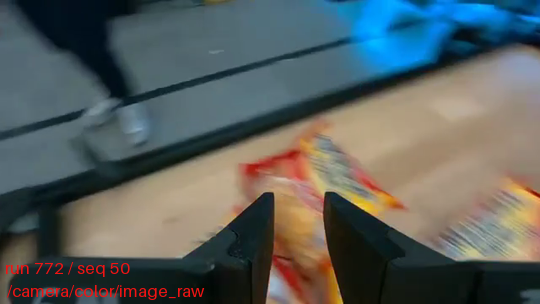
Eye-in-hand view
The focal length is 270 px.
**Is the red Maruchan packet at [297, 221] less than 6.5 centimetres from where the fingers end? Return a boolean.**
False

